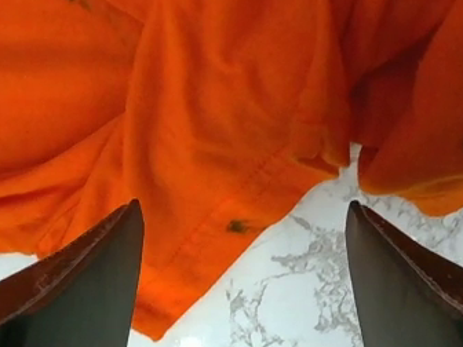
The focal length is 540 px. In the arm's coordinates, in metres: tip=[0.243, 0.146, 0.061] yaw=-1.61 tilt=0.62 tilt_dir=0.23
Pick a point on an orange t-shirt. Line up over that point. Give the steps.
Orange t-shirt: at (84, 11)
Where the gripper would land: (265, 172)
Error right in the picture ~ -0.065 m
Error up in the picture ~ 0.054 m
Picture right, in the arm's axes = (cos(yaw), sin(yaw)) = (cos(-1.61), sin(-1.61)) = (-0.039, -0.999)
Picture up, in the arm's axes = (-sin(yaw), cos(yaw)) = (0.999, -0.039)
Move = error right * picture right + error up * picture up = -0.065 * (-0.039, -0.999) + 0.054 * (0.999, -0.039) = (0.056, 0.063) m
Goal = tip + move = (0.243, 0.146) + (0.056, 0.063) = (0.299, 0.209) m
Distance to move = sqrt(0.056**2 + 0.063**2) = 0.084 m
Lined up already (within 0.02 m)? 0.084 >= 0.02, so no
